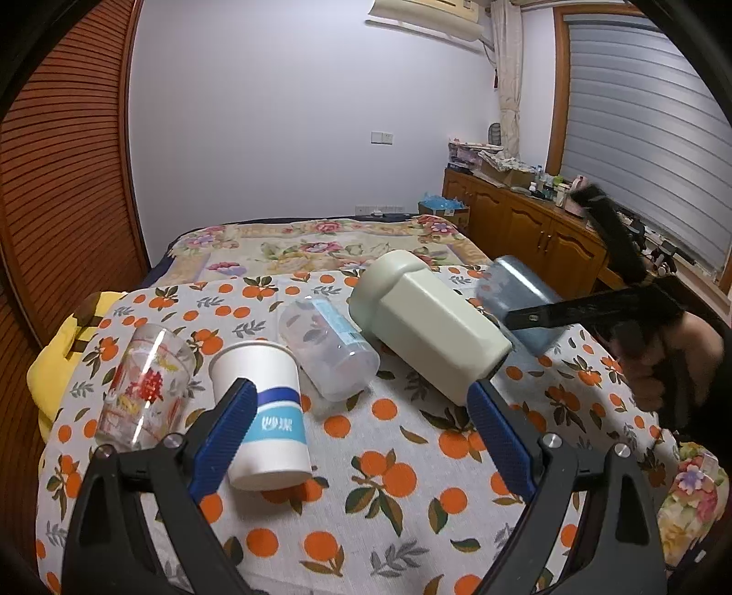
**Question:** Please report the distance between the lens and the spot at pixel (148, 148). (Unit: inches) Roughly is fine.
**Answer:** 54 in

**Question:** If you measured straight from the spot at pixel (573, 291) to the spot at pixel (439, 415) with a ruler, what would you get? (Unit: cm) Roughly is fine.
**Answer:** 141 cm

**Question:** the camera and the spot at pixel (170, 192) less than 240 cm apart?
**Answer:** yes

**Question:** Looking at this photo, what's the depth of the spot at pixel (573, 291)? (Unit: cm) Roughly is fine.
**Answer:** 117 cm

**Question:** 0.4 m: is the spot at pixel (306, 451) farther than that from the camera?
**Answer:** no

